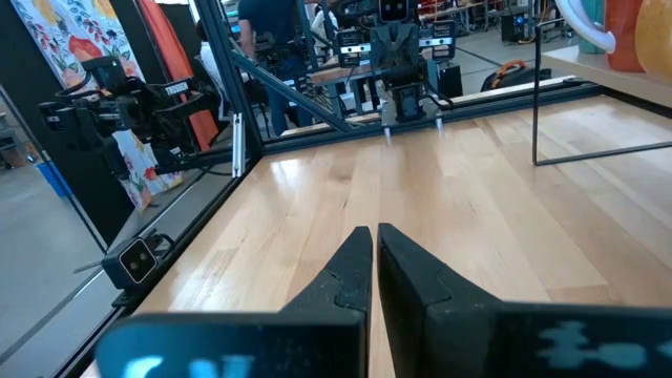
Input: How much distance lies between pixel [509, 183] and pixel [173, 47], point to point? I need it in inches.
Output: 156.9 inches
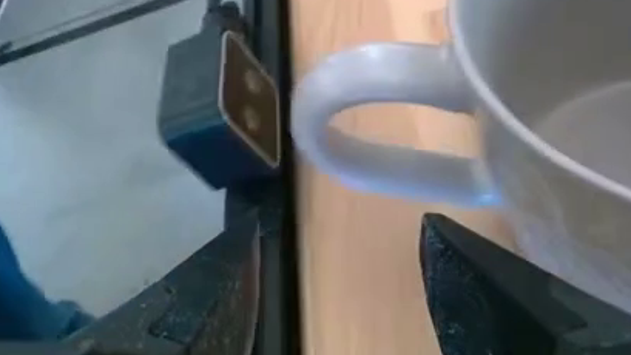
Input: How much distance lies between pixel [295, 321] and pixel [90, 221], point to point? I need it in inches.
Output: 54.9 inches
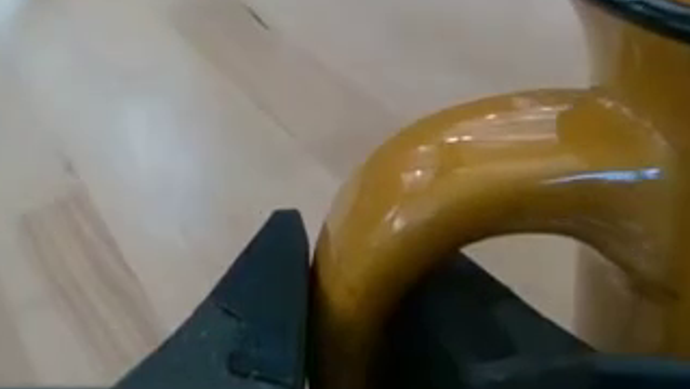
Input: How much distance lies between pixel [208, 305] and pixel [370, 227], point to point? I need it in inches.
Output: 0.8 inches
